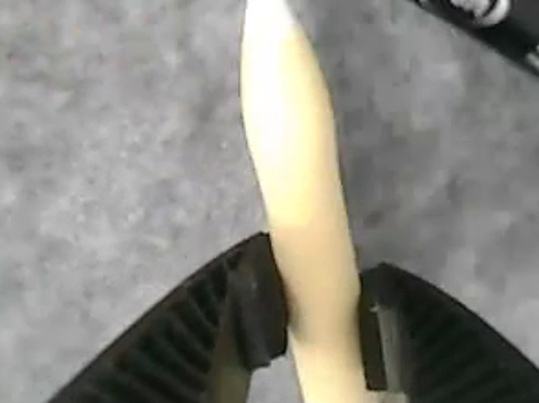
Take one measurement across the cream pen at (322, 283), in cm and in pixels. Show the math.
True size ≈ 1.1 cm
Opposite edges: (284, 289), (358, 278)
Size in pixels = sqrt((358 - 284)^2 + (289 - 278)^2) = 75 px
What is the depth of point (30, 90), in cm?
11.7
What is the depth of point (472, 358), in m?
0.102
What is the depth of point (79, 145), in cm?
12.0
